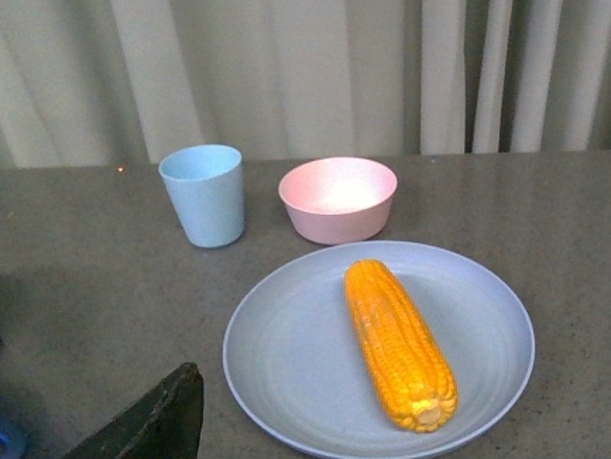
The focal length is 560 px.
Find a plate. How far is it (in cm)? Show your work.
Pixel: (294, 363)
Edges: (223, 353), (535, 353)
Size in pixels = 535 - 223 = 312 px
Real size ≈ 21.8 cm
Distance = focal length × real size / size in pixels = 560 × 21.8 / 312 = 39.1 cm
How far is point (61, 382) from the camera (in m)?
0.411
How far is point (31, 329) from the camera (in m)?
0.460
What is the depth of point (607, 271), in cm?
51.1
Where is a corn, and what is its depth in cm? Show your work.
Pixel: (409, 370)
Edges: (365, 357), (431, 332)
Size in pixels = √((431 - 365)² + (357 - 332)²) = 71 px
Real size ≈ 4.8 cm
Distance = focal length × real size / size in pixels = 560 × 4.8 / 71 = 37.9 cm
